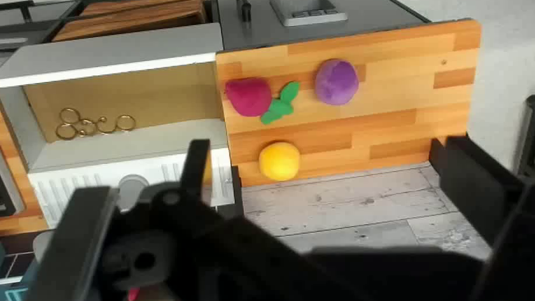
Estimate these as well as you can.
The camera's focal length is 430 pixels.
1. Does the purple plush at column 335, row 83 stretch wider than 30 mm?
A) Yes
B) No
A
